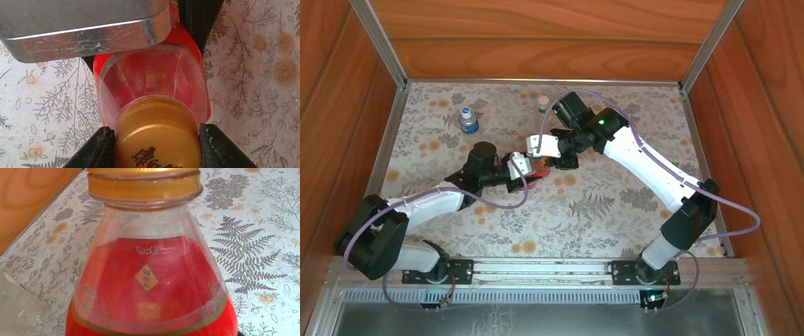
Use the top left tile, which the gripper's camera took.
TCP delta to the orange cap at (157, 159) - 0.000 m to the right; 0.001 m down; 0.009 m back
